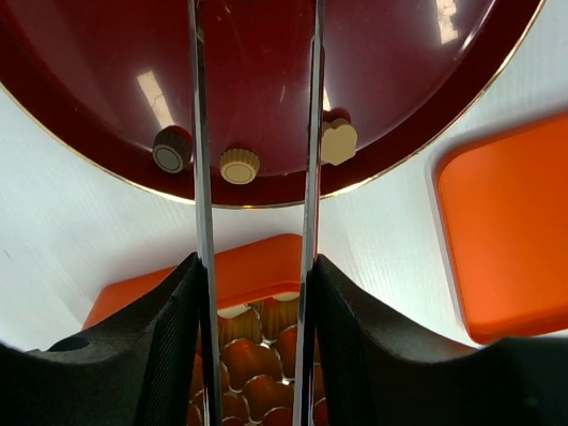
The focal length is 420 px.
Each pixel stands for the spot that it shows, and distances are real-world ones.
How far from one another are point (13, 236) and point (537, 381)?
1.139 feet

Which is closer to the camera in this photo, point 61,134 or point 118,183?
point 61,134

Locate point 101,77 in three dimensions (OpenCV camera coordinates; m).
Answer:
(-0.107, -0.079, 0.240)

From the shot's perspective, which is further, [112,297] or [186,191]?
[112,297]

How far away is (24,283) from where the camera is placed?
0.325 meters

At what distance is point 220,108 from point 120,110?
0.061 meters

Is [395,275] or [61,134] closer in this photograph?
[61,134]

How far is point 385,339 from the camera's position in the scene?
2.98 inches

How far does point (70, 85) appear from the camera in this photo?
241 millimetres

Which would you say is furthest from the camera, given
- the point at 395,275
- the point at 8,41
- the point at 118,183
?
the point at 395,275

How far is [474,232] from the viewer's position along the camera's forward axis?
0.996 feet

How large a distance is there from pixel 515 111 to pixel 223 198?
186mm

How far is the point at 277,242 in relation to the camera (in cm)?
29.6

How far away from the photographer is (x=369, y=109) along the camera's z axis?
253 millimetres

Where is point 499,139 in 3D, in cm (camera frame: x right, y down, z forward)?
(13.2, -4.5, 26.3)

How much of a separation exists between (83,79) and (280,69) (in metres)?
0.115

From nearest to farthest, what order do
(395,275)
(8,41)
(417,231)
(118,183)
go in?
1. (8,41)
2. (118,183)
3. (417,231)
4. (395,275)

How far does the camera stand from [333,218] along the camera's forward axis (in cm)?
29.8

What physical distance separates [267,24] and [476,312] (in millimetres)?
273

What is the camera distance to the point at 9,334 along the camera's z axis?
0.355 m

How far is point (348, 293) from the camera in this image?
10.5cm

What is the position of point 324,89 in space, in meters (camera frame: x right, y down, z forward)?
(0.024, -0.072, 0.246)
